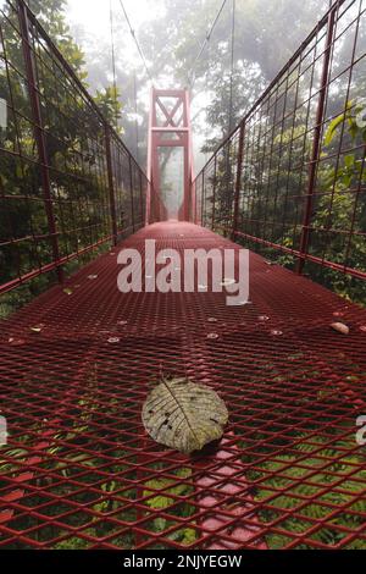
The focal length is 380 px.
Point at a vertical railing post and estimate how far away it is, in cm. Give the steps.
Pixel: (316, 141)
Edge pixels: (299, 272), (336, 4)
Size in the image = √((336 − 299)² + (272 − 4)²) = 271 px
Physical size ≈ 117.5 cm
Depth = focal length × physical size ÷ size in the image = 380 × 117.5 ÷ 271 = 164.8 cm
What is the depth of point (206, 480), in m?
0.673
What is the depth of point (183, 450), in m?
0.697
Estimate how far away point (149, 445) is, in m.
0.730
